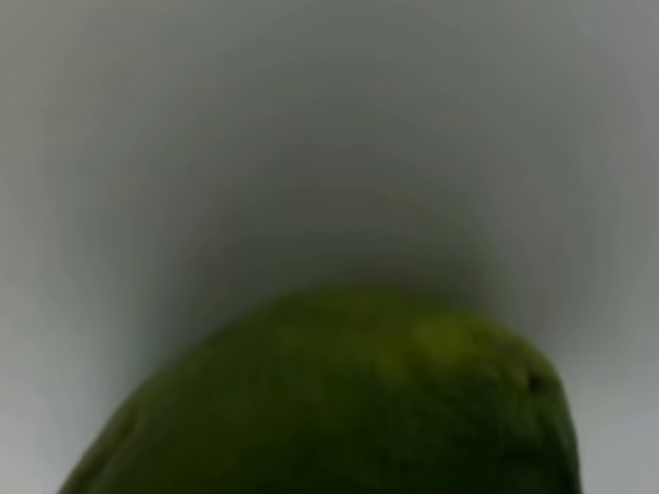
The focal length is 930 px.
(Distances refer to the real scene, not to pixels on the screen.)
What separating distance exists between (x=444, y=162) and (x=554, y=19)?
0.026m

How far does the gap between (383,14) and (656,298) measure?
0.063 metres

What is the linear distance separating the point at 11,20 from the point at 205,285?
0.170 ft

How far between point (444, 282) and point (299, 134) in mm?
34

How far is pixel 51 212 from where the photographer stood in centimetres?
15.2

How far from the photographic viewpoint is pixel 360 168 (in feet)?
0.482

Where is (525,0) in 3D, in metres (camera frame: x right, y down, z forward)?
(0.028, -0.036, 0.137)

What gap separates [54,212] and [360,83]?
55mm

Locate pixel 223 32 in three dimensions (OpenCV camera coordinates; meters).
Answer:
(-0.016, -0.032, 0.141)

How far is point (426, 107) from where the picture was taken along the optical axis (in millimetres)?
143

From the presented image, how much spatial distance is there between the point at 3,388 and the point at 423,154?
0.280 feet

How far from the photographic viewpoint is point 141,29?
14.1cm

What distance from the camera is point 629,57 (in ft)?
0.456

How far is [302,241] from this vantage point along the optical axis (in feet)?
0.498

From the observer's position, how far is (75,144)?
148 millimetres

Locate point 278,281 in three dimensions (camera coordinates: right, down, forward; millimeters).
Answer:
(-9, 6, 154)

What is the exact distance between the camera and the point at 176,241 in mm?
153

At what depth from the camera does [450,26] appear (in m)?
0.139
